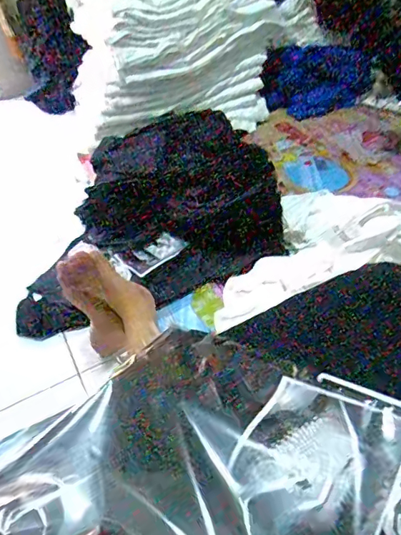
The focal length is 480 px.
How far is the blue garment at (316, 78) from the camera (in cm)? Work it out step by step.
Endpoints: (261, 81), (373, 81)
Physical span ~ 40.2 cm
Span in pixels = 373 - 261 = 112 px
Depth = focal length * physical span / span in pixels = 480 * 40.2 / 112 = 172.3 cm
